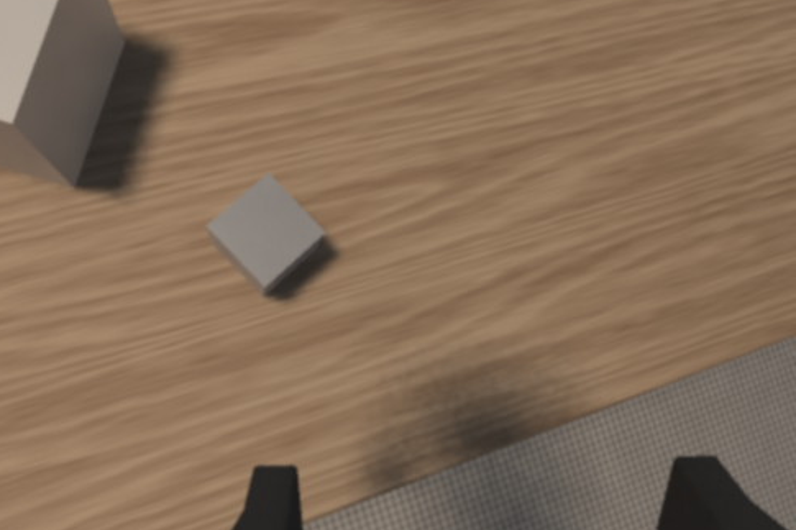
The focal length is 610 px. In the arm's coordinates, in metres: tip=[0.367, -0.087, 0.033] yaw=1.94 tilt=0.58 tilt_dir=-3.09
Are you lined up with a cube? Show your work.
Cube: at (265, 233)
Where the gripper would land: (357, 429)
Error right in the picture ~ -0.037 m
Error up in the picture ~ 0.071 m
Picture right, in the arm's axes = (cos(yaw), sin(yaw)) = (cos(1.94), sin(1.94)) = (-0.361, 0.933)
Picture up, in the arm's axes = (-sin(yaw), cos(yaw)) = (-0.933, -0.361)
Move = error right * picture right + error up * picture up = -0.037 * (-0.361, 0.933) + 0.071 * (-0.933, -0.361) = (-0.053, -0.060) m
Goal = tip + move = (0.367, -0.087) + (-0.053, -0.060) = (0.314, -0.147) m
Length of the move = sqrt((-0.053)**2 + (-0.060)**2) = 0.080 m
Lined up (within 0.02 m)? 0.080 >= 0.02, so no
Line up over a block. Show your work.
Block: at (33, 76)
Where the gripper would land: (357, 429)
Error right in the picture ~ -0.102 m
Error up in the picture ~ 0.109 m
Picture right, in the arm's axes = (cos(yaw), sin(yaw)) = (cos(1.94), sin(1.94)) = (-0.361, 0.933)
Picture up, in the arm's axes = (-sin(yaw), cos(yaw)) = (-0.933, -0.361)
Move = error right * picture right + error up * picture up = -0.102 * (-0.361, 0.933) + 0.109 * (-0.933, -0.361) = (-0.065, -0.135) m
Goal = tip + move = (0.367, -0.087) + (-0.065, -0.135) = (0.302, -0.222) m
Length of the move = sqrt((-0.065)**2 + (-0.135)**2) = 0.150 m
Lined up already (within 0.02 m)? 0.150 >= 0.02, so no
